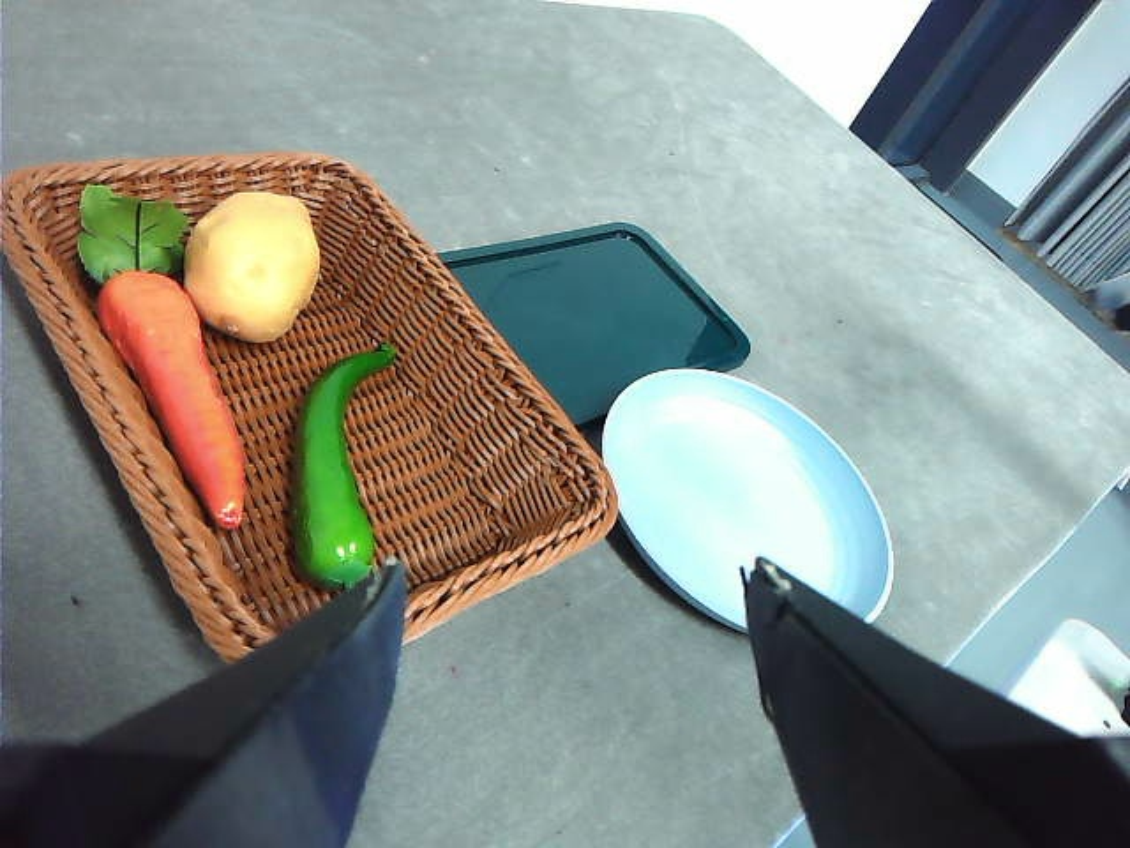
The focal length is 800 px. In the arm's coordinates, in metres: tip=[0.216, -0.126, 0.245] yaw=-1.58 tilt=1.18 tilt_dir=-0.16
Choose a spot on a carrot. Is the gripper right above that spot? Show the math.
Carrot: at (173, 371)
Spot straight below the gripper: below the picture
Gap right in the picture ≈ -0.129 m
Gap up in the picture ≈ 0.199 m
Picture right, in the arm's axes = (cos(yaw), sin(yaw)) = (cos(-1.58), sin(-1.58)) = (-0.009, -1.000)
Picture up, in the arm's axes = (-sin(yaw), cos(yaw)) = (1.000, -0.009)
Move = gap right * picture right + gap up * picture up = -0.129 * (-0.009, -1.000) + 0.199 * (1.000, -0.009) = (0.200, 0.127) m
Target = tip + move = (0.216, -0.126) + (0.200, 0.127) = (0.416, 0.001) m
Distance to move = sqrt(0.200^2 + 0.127^2) = 0.237 m
Lined up (within 0.02 m)? 0.237 >= 0.02, so no
